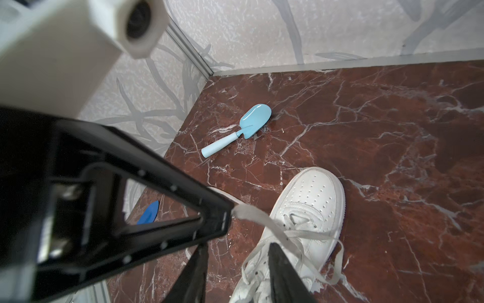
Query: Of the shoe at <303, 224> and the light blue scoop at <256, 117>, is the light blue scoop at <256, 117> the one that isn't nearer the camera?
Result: Yes.
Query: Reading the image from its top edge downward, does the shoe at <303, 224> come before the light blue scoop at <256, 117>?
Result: No.
